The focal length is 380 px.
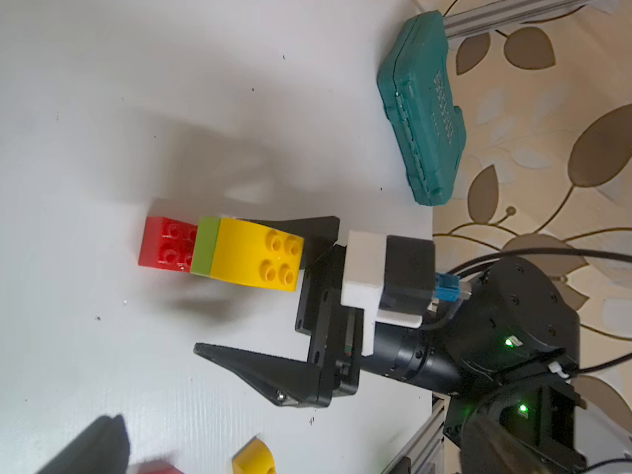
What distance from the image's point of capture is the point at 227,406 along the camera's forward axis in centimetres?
32.3

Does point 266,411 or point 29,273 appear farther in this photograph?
point 266,411

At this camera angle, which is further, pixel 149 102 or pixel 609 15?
pixel 609 15

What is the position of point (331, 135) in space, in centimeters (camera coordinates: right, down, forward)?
(1.7, -11.3, 44.9)

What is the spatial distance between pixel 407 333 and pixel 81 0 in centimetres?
30.2

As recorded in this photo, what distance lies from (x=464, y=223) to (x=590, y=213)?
0.685ft

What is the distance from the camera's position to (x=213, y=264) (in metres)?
0.216

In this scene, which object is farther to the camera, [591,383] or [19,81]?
[591,383]

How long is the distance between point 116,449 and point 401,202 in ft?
1.891

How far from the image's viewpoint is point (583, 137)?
69.4 centimetres

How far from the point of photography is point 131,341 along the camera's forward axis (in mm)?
250

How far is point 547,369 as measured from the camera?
10.67 inches

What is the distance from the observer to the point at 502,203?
2.531ft

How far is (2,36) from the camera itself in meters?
0.185

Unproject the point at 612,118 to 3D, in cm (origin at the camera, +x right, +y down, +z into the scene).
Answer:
(50.2, -19.0, 67.2)

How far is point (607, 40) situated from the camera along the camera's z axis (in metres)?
0.673

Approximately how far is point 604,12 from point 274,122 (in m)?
0.672
